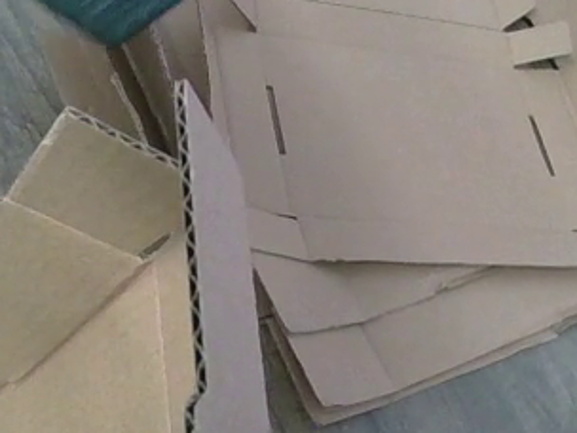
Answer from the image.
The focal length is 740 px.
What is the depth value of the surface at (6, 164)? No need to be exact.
36 cm
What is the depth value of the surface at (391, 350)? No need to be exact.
39 cm
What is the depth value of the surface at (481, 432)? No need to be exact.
40 cm
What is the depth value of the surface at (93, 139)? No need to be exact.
15 cm
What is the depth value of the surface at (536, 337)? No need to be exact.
44 cm
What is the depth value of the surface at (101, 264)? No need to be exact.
18 cm
